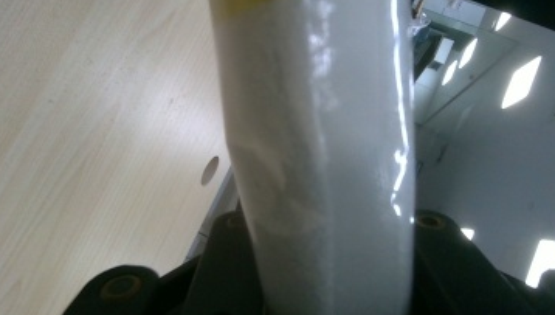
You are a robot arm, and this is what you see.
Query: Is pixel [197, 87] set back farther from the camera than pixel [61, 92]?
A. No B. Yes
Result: B
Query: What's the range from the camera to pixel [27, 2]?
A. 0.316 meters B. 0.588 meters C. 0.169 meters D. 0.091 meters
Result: C
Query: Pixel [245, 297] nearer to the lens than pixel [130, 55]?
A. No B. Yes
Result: B
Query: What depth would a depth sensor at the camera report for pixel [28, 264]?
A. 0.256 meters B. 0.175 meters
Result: A
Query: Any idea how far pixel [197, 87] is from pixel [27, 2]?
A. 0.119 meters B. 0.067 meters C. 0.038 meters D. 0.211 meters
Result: D
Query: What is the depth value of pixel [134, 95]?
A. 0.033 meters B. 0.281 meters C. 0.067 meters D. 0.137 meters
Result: B
